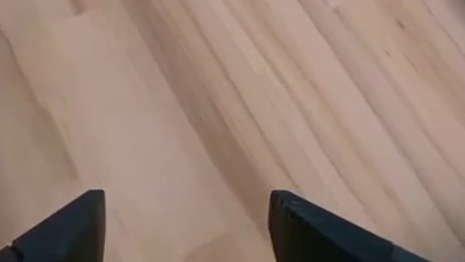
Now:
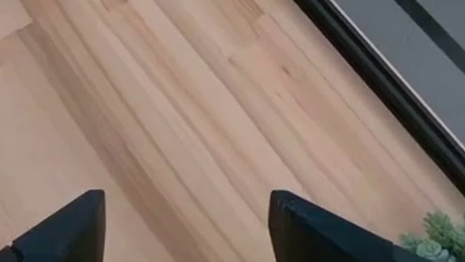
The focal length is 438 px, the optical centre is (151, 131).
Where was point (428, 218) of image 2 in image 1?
out of view
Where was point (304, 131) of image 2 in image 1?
[414, 95]
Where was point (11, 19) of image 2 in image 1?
out of view
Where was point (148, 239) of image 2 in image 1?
[226, 197]
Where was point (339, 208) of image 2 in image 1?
[446, 186]
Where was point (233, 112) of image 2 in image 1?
[331, 69]
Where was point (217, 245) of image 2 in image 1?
hidden
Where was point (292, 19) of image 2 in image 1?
out of view
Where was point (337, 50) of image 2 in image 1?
out of view
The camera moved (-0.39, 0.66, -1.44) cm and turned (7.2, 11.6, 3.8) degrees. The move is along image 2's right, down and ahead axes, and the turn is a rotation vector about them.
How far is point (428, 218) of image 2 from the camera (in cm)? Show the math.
Same point in image 1: out of view, so can't triangulate
Depth by eye ~ 34.8 cm
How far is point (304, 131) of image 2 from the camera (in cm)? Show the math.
Same point in image 1: (414, 95)
Lens distortion: small
Without the rotation = (414, 95) rotated by (-7.2, -11.6, -3.8) degrees = (303, 138)
Parallax in y = 138 - 131 = 7 px, too small to triangulate
Depth by eye ~ 43.7 cm
